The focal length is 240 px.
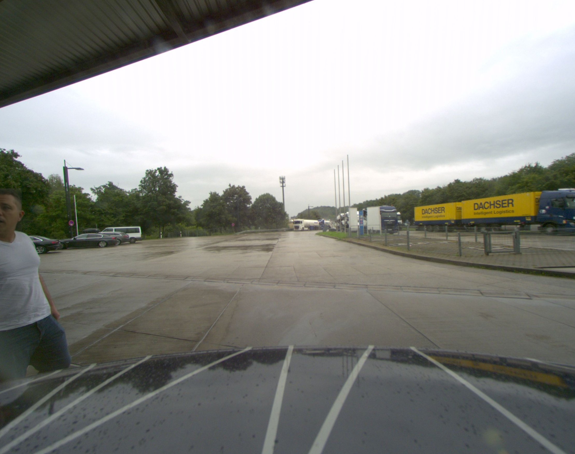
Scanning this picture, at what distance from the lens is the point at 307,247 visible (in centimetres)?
1730

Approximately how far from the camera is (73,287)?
7.33 metres

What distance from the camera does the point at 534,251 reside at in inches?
383

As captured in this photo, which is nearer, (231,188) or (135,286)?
(135,286)

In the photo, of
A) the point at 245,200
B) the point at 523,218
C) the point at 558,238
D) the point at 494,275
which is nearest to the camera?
the point at 494,275

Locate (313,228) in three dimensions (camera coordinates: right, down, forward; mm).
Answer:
(8097, 366, 75186)

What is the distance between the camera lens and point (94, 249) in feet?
68.9

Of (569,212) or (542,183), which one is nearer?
(569,212)

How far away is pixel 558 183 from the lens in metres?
33.3

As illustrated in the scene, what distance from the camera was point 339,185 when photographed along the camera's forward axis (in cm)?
3372

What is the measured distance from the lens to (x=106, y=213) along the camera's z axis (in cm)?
3949

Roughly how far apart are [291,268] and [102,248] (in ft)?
72.6

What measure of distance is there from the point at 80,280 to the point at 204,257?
224 inches

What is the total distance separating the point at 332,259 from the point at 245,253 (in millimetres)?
5856

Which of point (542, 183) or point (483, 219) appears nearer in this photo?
point (483, 219)

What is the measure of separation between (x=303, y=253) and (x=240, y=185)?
51.5m

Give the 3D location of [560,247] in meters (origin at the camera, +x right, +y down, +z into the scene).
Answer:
(10.57, 0.80, 9.04)

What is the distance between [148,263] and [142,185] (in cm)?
3815

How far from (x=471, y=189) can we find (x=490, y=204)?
2665 cm

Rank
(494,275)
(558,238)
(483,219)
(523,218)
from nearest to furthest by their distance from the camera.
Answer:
(494,275), (558,238), (523,218), (483,219)

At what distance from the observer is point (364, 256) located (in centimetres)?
1179

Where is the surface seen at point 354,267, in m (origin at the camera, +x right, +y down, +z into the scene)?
(2.53, 1.54, 9.01)

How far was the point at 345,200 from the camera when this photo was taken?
31443 millimetres
